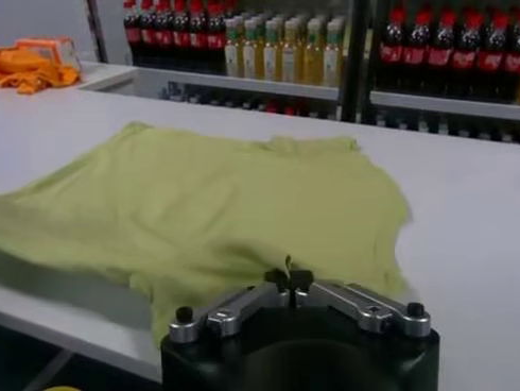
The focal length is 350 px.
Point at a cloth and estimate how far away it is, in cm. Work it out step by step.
Position in the image: (180, 210)
Opposite edges: (16, 255), (396, 185)
Size in pixels = √((396 − 16)² + (255 − 185)²) = 386 px
True size ≈ 46.6 cm
Distance = focal length × true size / size in pixels = 350 × 46.6 / 386 = 42.3 cm
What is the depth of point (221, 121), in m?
0.734
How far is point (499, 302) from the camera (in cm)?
34.5
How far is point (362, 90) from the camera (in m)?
1.102
